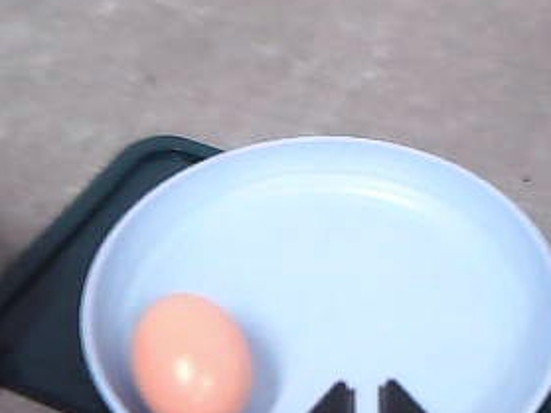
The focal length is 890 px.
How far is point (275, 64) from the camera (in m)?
0.55
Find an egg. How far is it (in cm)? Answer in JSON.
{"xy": [190, 352], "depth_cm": 33.0}
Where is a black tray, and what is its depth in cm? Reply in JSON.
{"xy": [18, 332], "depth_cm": 38.3}
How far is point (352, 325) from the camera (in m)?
0.39
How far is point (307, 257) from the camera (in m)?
0.41
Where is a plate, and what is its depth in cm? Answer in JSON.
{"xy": [366, 263], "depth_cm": 41.3}
